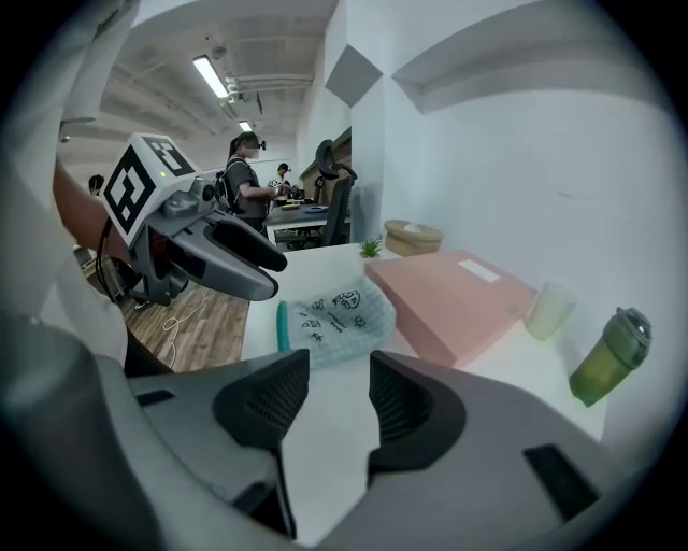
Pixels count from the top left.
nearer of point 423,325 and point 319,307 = Point 423,325
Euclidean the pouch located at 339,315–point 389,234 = 42 cm
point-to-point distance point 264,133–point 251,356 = 586 cm
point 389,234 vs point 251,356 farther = Point 389,234
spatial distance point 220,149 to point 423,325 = 581 cm
